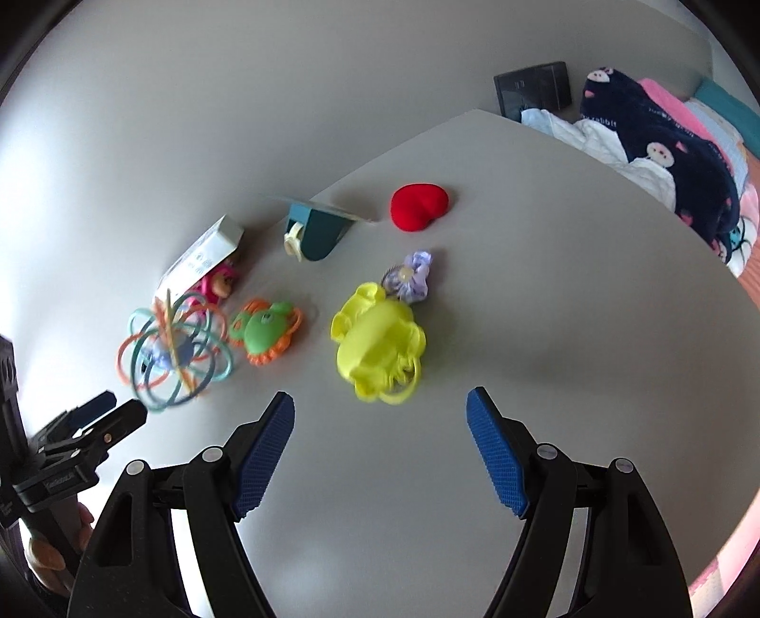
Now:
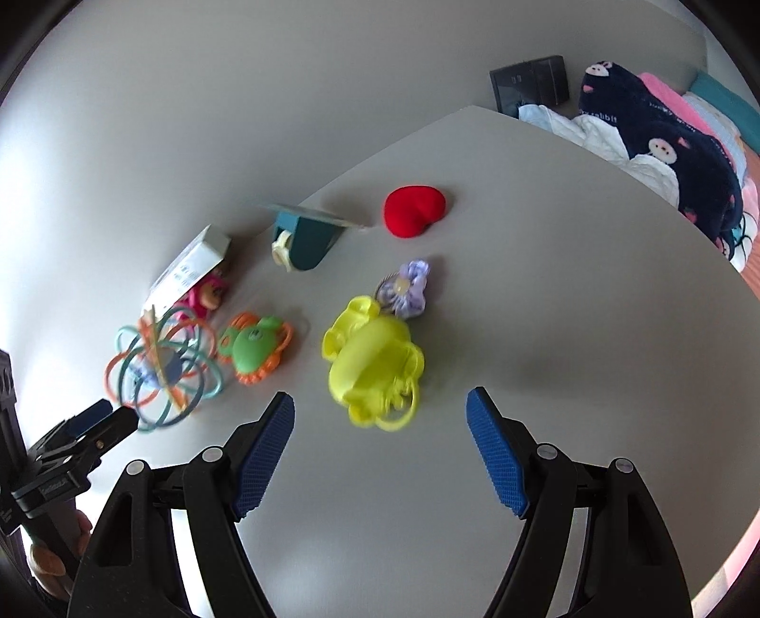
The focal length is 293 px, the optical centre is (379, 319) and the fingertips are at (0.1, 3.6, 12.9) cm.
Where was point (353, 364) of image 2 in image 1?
[360, 344]
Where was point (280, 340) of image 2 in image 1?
[291, 324]
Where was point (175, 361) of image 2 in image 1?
[187, 343]
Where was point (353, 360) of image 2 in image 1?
[359, 339]
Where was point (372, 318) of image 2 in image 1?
[378, 302]
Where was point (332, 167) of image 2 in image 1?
[342, 165]
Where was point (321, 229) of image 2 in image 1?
[332, 222]
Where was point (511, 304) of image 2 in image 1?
[509, 293]
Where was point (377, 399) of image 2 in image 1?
[381, 376]
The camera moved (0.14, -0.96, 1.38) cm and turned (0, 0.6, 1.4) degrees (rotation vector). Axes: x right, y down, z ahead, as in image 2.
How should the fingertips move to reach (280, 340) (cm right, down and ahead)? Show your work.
In image 1: (291, 324)
Lens distortion: too large to triangulate
Depth by eye ≈ 19.2 cm
Right of the camera ≈ -6.8 cm
Down from the camera ≈ 1.4 cm
From the fingertips = (right, down, depth) − fingertips = (-6.8, 1.4, 19.2) − (0.1, 3.6, 12.9) = (-6.9, -2.2, 6.3) cm
If I closed now, would that point be between the fingertips? no
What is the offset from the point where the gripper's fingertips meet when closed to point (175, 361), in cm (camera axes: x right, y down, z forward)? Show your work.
In image 1: (187, 343)
Lens distortion: too large to triangulate
Depth by eye ≈ 19.3 cm
Right of the camera ≈ -16.5 cm
Down from the camera ≈ 3.3 cm
From the fingertips = (right, down, depth) − fingertips = (-16.5, 3.3, 19.3) − (0.1, 3.6, 12.9) = (-16.6, -0.3, 6.4) cm
If I closed now, would that point be between the fingertips? no
